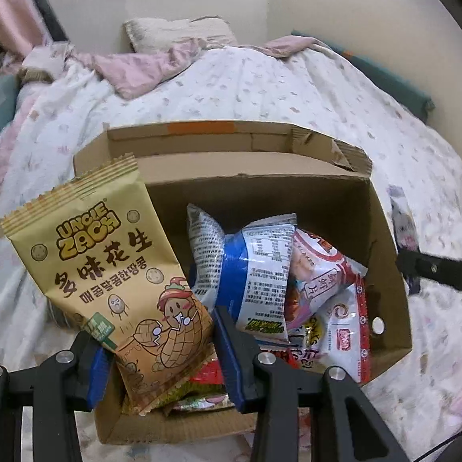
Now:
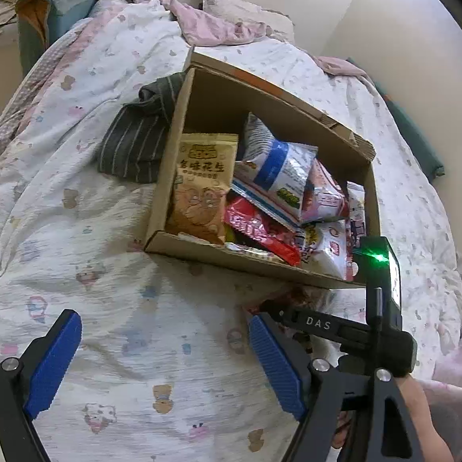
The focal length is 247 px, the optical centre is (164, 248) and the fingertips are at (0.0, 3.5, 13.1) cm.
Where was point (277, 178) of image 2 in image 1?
[241, 312]
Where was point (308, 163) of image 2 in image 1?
[284, 259]
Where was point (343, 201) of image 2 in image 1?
[343, 269]
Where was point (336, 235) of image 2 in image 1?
[345, 314]
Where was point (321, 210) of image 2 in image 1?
[315, 304]
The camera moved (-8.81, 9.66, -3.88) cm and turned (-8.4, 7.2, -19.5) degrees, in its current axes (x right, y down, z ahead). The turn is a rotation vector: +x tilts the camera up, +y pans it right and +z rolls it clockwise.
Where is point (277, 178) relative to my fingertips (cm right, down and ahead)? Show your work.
Match in image 1: (241, 312)
Lens distortion: too large to triangulate
Depth ≈ 20.7 cm
Right of the camera ≈ 10.5 cm
Down from the camera ≈ -6.6 cm
From the fingertips = (right, down, depth) - fingertips = (10.5, -6.6, 20.7) - (0.0, 3.5, 13.1) = (10.5, -10.1, 7.6) cm
Would the fingertips close on that exact spot? no
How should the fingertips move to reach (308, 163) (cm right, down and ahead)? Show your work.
Match in image 1: (284, 259)
Lens distortion: too large to triangulate
Depth ≈ 21.3 cm
Right of the camera ≈ 14.9 cm
Down from the camera ≈ -8.8 cm
From the fingertips = (right, down, depth) - fingertips = (14.9, -8.8, 21.3) - (0.0, 3.5, 13.1) = (14.9, -12.3, 8.2) cm
Would the fingertips close on that exact spot? no
